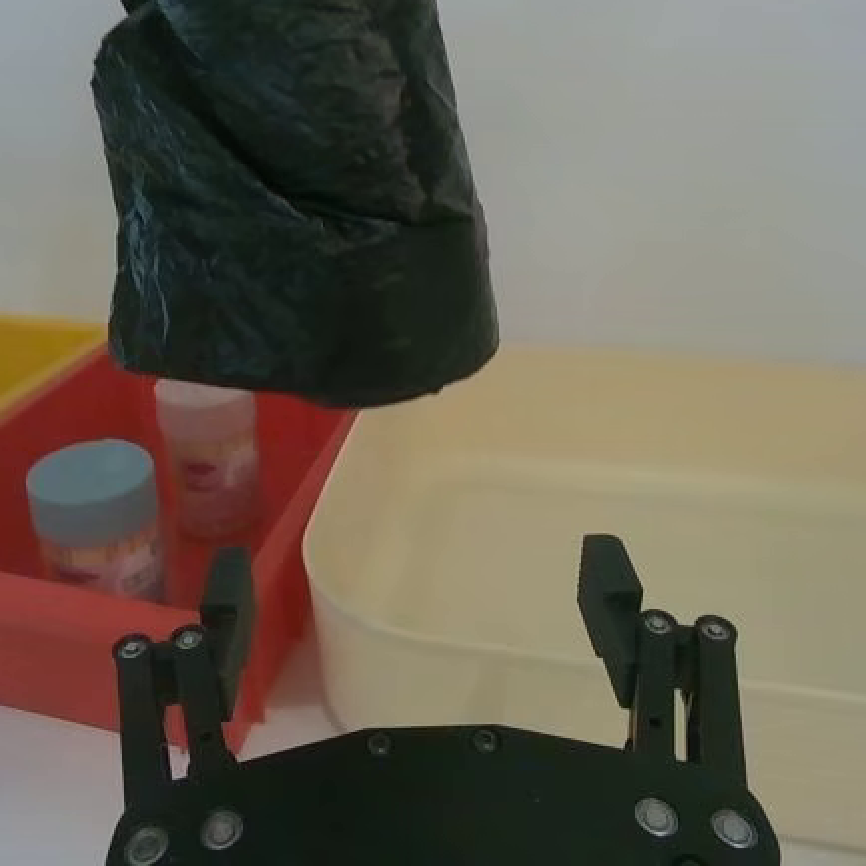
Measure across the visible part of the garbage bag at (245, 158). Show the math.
True size: about 5.8 cm
Endpoints: (108, 168), (464, 143)
Apparent size = sqrt((464 - 108)^2 + (168 - 143)^2) = 357 px
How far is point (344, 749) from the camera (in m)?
0.11
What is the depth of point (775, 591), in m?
0.38
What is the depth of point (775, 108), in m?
0.44
